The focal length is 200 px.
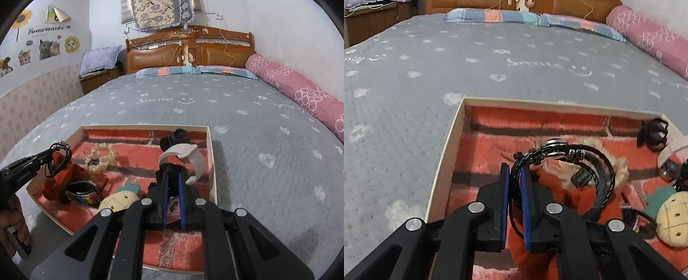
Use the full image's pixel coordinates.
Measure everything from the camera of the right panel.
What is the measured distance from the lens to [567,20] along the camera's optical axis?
1209mm

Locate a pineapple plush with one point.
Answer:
(681, 219)

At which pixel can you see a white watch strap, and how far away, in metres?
(684,143), 0.186 metres

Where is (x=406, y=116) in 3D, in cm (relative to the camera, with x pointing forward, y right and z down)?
(26.1, -15.9, -3.1)

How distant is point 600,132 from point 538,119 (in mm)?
95

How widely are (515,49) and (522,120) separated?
432 mm

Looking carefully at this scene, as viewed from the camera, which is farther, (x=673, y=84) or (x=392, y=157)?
(x=673, y=84)

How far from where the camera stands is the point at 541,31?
0.990 m

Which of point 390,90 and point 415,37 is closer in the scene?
point 390,90

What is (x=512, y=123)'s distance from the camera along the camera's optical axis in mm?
265

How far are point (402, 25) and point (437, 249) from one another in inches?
51.32

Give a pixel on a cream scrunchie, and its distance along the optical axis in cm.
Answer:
(622,170), 17.2 cm

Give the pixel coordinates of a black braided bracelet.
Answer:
(593, 153)

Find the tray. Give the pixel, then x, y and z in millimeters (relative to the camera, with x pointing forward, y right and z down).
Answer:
[450,146], at (187, -63, 8)

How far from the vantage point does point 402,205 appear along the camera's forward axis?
157 millimetres

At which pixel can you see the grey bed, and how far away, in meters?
(368, 107), 0.264 meters

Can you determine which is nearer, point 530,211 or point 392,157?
point 530,211

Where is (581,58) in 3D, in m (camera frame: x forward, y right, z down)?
(0.610, 0.221, -0.267)

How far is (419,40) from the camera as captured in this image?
639 millimetres

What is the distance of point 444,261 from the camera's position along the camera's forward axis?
5.1 cm

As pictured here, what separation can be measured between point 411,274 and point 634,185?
0.230m

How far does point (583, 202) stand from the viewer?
0.123 metres

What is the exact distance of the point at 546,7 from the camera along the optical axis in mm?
1396
